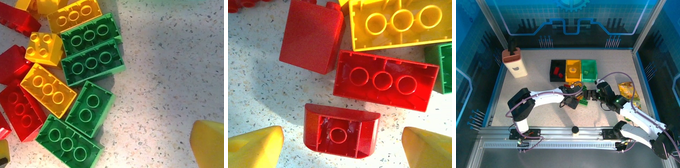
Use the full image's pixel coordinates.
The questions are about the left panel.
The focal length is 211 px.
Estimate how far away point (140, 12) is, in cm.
25.0
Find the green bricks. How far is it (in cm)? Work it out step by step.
Position in the image: (68, 146)
Edges: (60, 159), (77, 132)
Size in the image = sqrt((77 - 60)^2 + (159 - 132)^2) = 32 px
Actual size: about 3.0 cm
Distance = focal length * actual size / size in the image = 211 * 3.0 / 32 = 19.8 cm
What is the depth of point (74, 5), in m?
0.26
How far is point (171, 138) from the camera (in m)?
0.20
